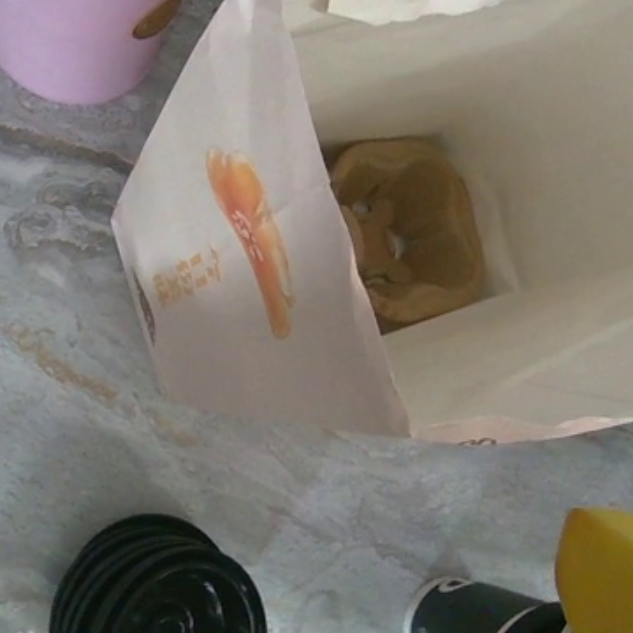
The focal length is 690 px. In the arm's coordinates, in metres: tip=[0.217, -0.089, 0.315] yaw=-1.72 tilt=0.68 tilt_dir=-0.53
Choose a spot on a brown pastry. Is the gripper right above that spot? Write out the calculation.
Brown pastry: at (236, 185)
Going straight down, the gripper lands at: (75, 451)
Gap right in the image ≈ 0.025 m
Gap up in the image ≈ 0.081 m
Image right, in the arm's axes = (cos(yaw), sin(yaw)) = (cos(-1.72), sin(-1.72)) = (-0.149, -0.989)
Image up, in the arm's axes = (-sin(yaw), cos(yaw)) = (0.989, -0.149)
Move = gap right · image right + gap up · image up = 0.025 · (-0.149, -0.989) + 0.081 · (0.989, -0.149) = (0.076, -0.037) m
Goal = tip + move = (0.217, -0.089) + (0.076, -0.037) = (0.293, -0.126) m
Length of the move = √(0.076² + (-0.037)²) = 0.085 m
Lined up (within 0.02 m)? 0.085 ≥ 0.02, so no
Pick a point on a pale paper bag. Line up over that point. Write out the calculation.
Pale paper bag: at (572, 25)
Going straight down, the gripper lands at: (75, 451)
Gap right in the image ≈ 0.182 m
Gap up in the image ≈ 0.175 m
Image right, in the arm's axes = (cos(yaw), sin(yaw)) = (cos(-1.72), sin(-1.72)) = (-0.149, -0.989)
Image up, in the arm's axes = (-sin(yaw), cos(yaw)) = (0.989, -0.149)
Move = gap right · image right + gap up · image up = 0.182 · (-0.149, -0.989) + 0.175 · (0.989, -0.149) = (0.146, -0.206) m
Goal = tip + move = (0.217, -0.089) + (0.146, -0.206) = (0.363, -0.295) m
Length of the move = √(0.146² + (-0.206)²) = 0.252 m
Lined up to begin with (within 0.02 m)? 0.252 ≥ 0.02, so no
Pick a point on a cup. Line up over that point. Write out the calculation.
Cup: at (80, 4)
Going straight down, the gripper lands at: (75, 451)
Gap right in the image ≈ -0.012 m
Gap up in the image ≈ 0.196 m
Image right, in the arm's axes = (cos(yaw), sin(yaw)) = (cos(-1.72), sin(-1.72)) = (-0.149, -0.989)
Image up, in the arm's axes = (-sin(yaw), cos(yaw)) = (0.989, -0.149)
Move = gap right · image right + gap up · image up = -0.012 · (-0.149, -0.989) + 0.196 · (0.989, -0.149) = (0.196, -0.017) m
Goal = tip + move = (0.217, -0.089) + (0.196, -0.017) = (0.413, -0.106) m
Length of the move = √(0.196² + (-0.017)²) = 0.197 m
Lined up to begin with (within 0.02 m)? 0.197 ≥ 0.02, so no
